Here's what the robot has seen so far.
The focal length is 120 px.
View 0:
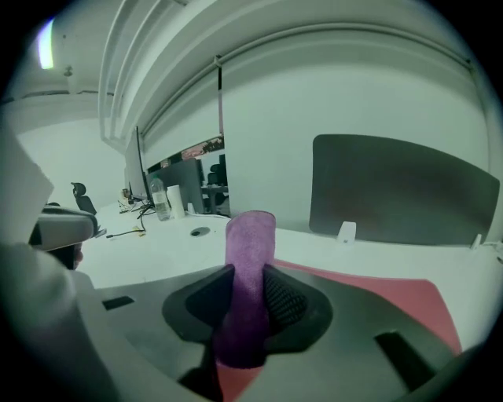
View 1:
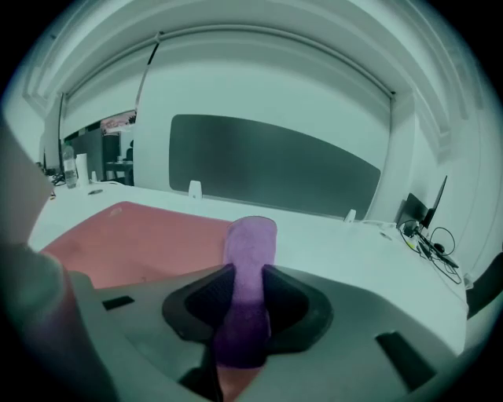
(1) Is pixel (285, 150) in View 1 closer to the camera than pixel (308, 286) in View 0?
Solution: no
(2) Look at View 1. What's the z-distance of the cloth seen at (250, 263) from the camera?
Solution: 4.1 in
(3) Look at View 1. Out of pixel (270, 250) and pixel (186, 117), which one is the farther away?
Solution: pixel (186, 117)
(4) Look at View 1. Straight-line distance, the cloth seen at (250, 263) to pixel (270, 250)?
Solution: 0.9 in
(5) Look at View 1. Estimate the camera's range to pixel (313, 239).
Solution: 10.1 in
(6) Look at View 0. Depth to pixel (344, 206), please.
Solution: 9.0 in
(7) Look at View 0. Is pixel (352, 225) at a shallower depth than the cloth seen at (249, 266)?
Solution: no
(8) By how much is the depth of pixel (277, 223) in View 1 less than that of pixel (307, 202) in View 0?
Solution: 8.6 in
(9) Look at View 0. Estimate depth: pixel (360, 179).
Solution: 7.6 in
